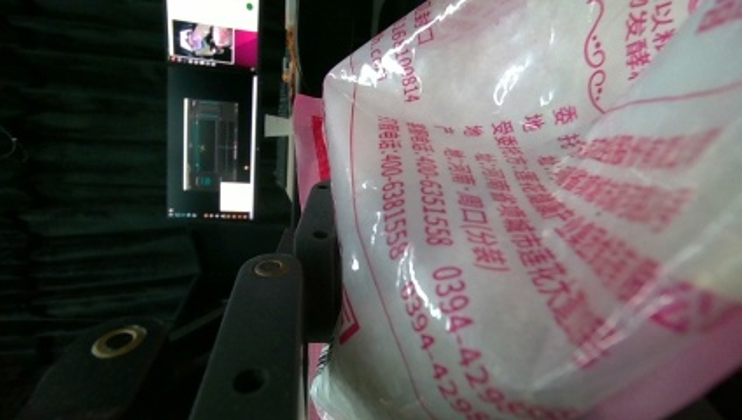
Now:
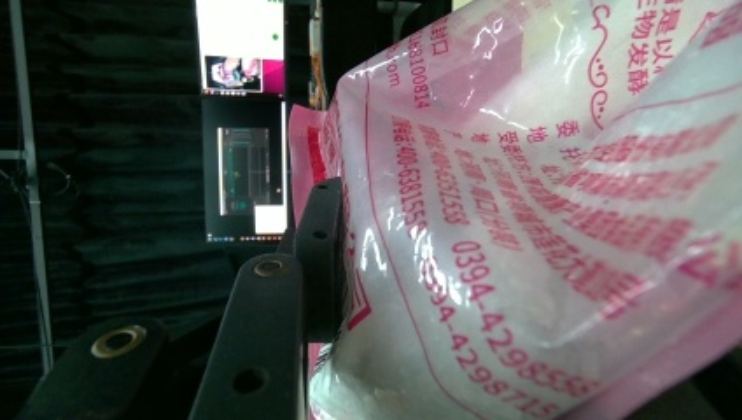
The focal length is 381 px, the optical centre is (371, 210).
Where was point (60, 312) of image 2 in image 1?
[3, 285]
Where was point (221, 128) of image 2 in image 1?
[187, 99]
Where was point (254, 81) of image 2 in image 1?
[225, 52]
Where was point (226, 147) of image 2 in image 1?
[192, 120]
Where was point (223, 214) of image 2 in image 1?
[186, 189]
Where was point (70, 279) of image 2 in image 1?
[14, 250]
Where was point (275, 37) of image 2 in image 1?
[250, 7]
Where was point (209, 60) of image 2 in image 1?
[177, 25]
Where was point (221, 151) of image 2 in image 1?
[186, 123]
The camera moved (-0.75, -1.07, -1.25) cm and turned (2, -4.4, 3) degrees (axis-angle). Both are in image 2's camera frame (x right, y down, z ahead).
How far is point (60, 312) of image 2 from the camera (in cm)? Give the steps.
Same point in image 1: (3, 285)
Lens distortion: small
Without the rotation = (3, 285) rotated by (-2, 4.4, -3) degrees = (58, 311)
Disparity in x = 58 - 60 = -2 px, too small to triangulate
Estimated depth ≈ 178.3 cm
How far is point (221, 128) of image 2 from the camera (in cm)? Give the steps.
Same point in image 1: (187, 99)
Lens distortion: small
Without the rotation = (187, 99) rotated by (-2, 4.4, -3) degrees = (218, 125)
Disparity in x = 218 - 221 = -3 px, too small to triangulate
Estimated depth ≈ 161.9 cm
